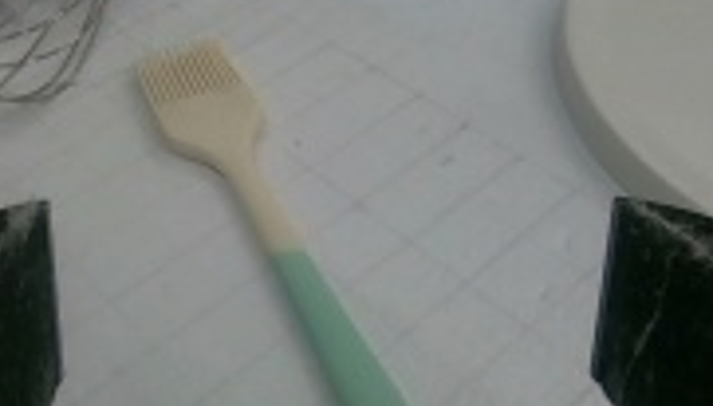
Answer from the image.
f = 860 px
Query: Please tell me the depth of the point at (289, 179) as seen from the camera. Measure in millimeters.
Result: Along the camera's viewing axis, the point at (289, 179) is 250 millimeters out.
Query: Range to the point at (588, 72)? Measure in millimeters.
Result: In camera coordinates, the point at (588, 72) has a depth of 269 millimeters.
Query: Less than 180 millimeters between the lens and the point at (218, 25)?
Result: no
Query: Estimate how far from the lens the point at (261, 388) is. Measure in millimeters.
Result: In camera coordinates, the point at (261, 388) has a depth of 201 millimeters.
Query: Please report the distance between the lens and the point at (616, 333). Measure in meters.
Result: Measured from the camera, the point at (616, 333) is 0.112 meters away.
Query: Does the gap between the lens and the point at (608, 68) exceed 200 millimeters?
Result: yes
